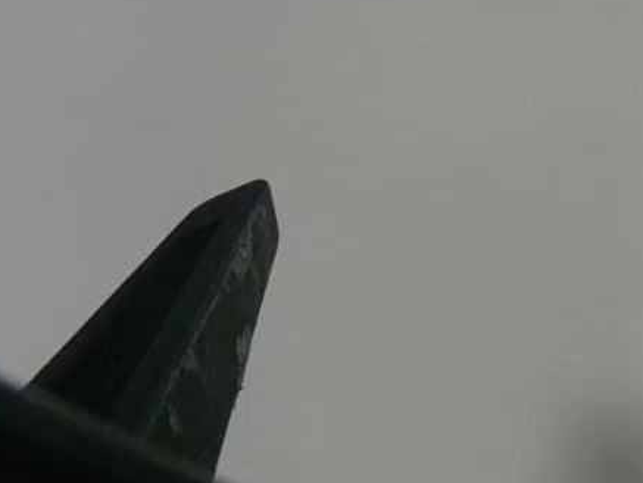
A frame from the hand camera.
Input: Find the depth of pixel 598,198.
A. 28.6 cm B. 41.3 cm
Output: A.
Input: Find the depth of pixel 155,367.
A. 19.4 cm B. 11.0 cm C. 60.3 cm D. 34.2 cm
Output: B.
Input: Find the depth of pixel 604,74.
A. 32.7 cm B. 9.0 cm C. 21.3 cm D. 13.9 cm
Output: A.
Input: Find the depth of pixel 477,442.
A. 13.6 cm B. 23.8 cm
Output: B.
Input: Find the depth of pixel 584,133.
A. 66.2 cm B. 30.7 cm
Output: B.
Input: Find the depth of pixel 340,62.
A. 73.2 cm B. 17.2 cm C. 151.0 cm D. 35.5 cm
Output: D.
